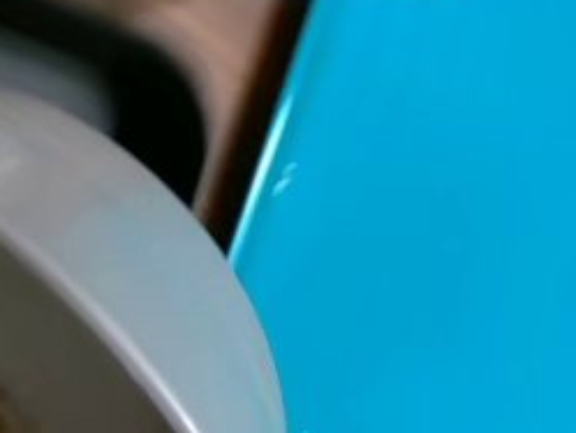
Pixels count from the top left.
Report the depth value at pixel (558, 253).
13.1 in
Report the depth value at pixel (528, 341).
12.9 in
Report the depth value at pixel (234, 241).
9.3 in
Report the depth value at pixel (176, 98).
7.6 in
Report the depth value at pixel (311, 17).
9.6 in
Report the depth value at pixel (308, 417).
10.3 in
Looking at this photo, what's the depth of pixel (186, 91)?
7.4 in
